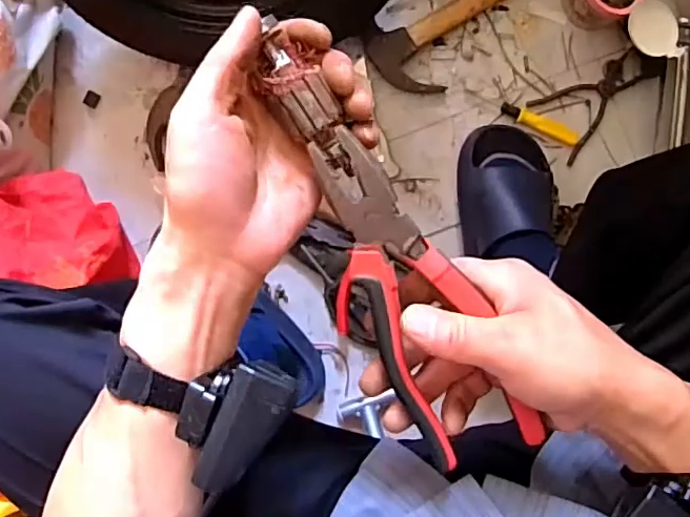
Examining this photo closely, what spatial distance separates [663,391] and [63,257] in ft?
1.956

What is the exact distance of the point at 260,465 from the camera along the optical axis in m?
0.427

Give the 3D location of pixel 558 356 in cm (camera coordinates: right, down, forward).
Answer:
(10.2, 4.8, 29.5)

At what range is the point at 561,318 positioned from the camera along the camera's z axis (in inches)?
11.73

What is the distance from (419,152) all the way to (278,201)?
452mm

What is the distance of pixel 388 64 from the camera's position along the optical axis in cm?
72.2

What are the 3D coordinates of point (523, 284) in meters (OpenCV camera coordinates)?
(0.089, 0.014, 0.316)

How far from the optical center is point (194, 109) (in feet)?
0.961

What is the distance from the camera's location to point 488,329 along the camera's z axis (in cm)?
30.5

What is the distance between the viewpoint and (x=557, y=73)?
2.430ft

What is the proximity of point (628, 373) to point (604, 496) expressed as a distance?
0.463 ft

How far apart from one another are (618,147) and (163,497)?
665mm

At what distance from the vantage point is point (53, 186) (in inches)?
28.05

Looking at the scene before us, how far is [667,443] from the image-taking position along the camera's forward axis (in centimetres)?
30.8

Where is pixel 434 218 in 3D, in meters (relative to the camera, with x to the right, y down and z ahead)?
(0.107, -0.046, 0.767)

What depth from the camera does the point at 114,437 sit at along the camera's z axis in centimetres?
31.8
